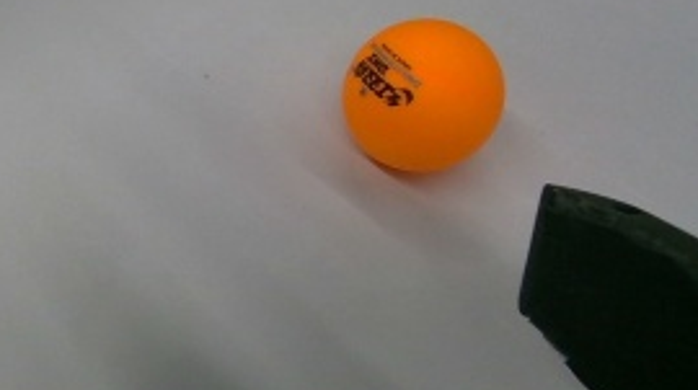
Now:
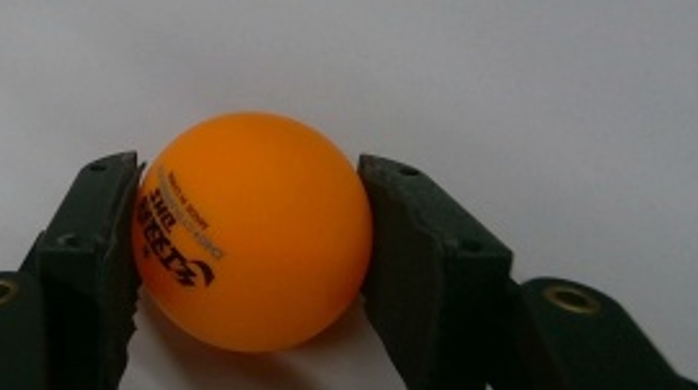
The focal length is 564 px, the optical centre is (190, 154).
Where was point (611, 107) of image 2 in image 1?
[677, 56]
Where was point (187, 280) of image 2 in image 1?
[394, 102]
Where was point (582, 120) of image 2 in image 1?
[654, 63]
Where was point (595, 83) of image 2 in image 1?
[666, 40]
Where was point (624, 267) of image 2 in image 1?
[682, 156]
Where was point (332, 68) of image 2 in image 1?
[461, 20]
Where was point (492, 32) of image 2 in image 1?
[585, 3]
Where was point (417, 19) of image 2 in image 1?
out of view
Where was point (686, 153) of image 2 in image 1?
out of view
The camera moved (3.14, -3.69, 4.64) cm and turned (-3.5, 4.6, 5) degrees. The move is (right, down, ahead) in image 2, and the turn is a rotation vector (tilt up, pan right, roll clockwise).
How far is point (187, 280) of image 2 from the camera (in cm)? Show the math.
Same point in image 1: (394, 102)
Lens distortion: small
Corrected for the turn = (394, 102) rotated by (3.5, -4.6, -5) degrees = (339, 53)
Disparity in y = 53 - 280 = -227 px
Pixels from centre = 53 - 154 = -101 px
Depth = (focal length * move down - pixels from centre * move ahead) / disparity = (564 * (-3.69) - (-101) * 4.64) / (-227) = (-2081.16 - (-468.64)) / (-227) = -1612.52 / (-227) = 7.1 cm
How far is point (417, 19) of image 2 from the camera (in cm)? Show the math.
Same point in image 1: out of view, so can't triangulate
Depth: about 14.4 cm
